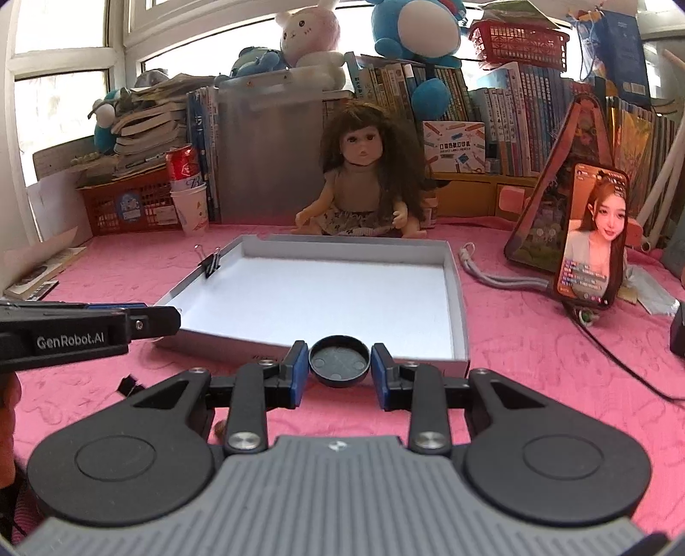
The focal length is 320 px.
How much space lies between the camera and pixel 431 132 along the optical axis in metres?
0.53

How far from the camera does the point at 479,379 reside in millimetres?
82

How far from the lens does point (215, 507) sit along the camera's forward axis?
3.7cm

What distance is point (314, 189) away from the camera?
0.60 m

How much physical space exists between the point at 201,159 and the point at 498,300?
61.0cm

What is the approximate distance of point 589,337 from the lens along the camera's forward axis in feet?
0.84

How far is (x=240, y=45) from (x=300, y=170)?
1.510ft

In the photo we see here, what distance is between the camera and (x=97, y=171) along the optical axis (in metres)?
0.61

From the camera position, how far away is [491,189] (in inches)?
21.27

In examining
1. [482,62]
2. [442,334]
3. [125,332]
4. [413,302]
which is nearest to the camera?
[125,332]

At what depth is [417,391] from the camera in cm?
8.0

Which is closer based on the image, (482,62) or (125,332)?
(125,332)

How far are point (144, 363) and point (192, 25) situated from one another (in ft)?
3.01

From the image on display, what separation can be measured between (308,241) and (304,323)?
0.536 feet

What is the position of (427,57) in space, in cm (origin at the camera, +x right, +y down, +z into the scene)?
(18.4, -44.0, 52.9)

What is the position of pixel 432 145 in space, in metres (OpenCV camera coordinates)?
(0.174, -0.234, 0.538)

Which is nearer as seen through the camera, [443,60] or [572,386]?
[572,386]

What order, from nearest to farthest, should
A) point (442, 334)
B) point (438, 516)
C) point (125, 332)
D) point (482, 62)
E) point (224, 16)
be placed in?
point (438, 516), point (125, 332), point (442, 334), point (482, 62), point (224, 16)

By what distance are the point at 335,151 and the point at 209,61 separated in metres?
0.57

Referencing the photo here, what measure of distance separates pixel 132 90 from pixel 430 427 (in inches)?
32.33

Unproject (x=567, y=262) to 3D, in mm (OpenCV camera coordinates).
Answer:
(262, -11, 297)

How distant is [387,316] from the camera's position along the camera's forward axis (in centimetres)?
32.8
